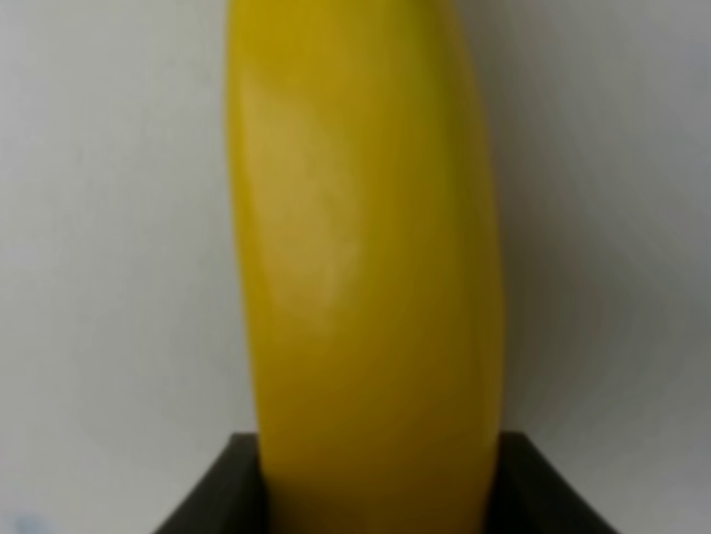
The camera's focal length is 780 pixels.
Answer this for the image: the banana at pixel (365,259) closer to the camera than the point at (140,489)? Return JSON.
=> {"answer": true}
